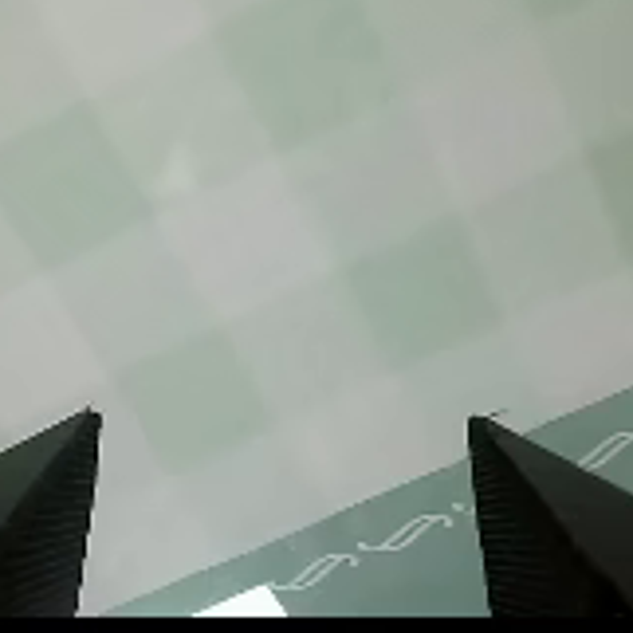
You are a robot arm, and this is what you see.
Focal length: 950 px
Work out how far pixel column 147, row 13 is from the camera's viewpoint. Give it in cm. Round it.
It's about 25 cm away.

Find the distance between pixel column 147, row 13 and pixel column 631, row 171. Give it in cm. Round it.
Roughly 14 cm in a straight line.

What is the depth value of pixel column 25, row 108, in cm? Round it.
Somewhere near 26 cm.

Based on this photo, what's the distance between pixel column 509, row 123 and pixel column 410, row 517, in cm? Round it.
~13 cm

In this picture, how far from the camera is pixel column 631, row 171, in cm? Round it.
Somewhere near 27 cm.

